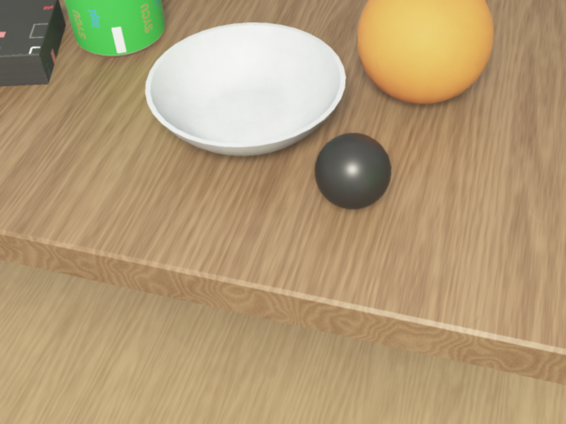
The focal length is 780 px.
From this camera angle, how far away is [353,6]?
585 millimetres

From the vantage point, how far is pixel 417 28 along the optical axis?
17.64 inches

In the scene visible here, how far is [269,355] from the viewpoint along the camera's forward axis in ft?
3.757

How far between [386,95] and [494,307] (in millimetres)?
176

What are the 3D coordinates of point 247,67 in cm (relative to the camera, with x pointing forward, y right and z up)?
(52.2, -2.3, 9.7)

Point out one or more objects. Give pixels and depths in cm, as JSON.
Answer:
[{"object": "bowl", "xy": [245, 87], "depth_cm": 51.7}]

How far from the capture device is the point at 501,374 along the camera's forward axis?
43.64 inches

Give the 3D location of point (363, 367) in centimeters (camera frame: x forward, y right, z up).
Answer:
(112.6, 11.6, -22.5)

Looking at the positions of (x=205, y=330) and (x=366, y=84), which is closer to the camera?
(x=366, y=84)

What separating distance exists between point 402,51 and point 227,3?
0.192 metres

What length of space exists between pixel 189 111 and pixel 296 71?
2.97 inches

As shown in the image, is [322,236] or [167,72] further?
[167,72]

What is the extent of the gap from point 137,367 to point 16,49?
2.319ft

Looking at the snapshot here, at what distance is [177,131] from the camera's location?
447mm

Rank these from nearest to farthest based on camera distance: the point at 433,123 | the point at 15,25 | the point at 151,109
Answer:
the point at 151,109 → the point at 433,123 → the point at 15,25

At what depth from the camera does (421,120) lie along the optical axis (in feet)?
1.619

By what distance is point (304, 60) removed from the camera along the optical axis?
0.509 m

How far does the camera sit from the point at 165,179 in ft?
1.531
